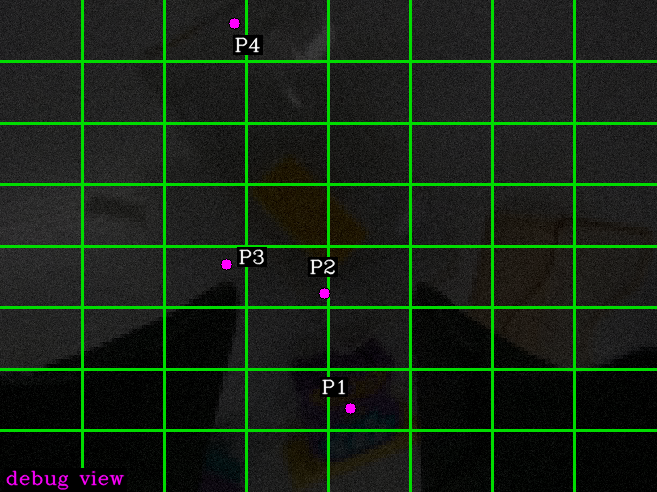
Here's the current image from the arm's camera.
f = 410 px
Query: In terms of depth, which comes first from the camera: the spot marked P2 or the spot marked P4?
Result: The spot marked P4.
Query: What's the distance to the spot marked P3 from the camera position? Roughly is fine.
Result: 24 cm.
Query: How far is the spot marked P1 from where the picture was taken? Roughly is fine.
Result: 25 cm.
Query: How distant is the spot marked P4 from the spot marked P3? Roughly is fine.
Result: 13 cm.
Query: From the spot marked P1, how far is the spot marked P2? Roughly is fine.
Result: 7 cm.
